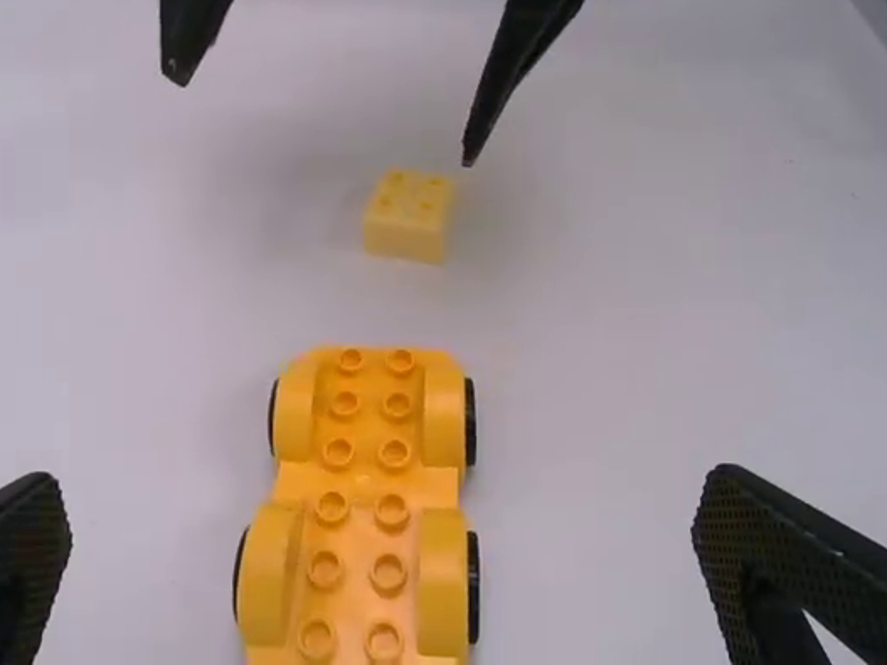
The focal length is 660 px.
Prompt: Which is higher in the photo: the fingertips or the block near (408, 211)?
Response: The block near (408, 211).

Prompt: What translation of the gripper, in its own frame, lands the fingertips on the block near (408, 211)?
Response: 0.011 metres right, 0.022 metres down and 0.174 metres forward.

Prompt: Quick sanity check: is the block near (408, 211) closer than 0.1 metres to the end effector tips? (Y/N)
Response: N.

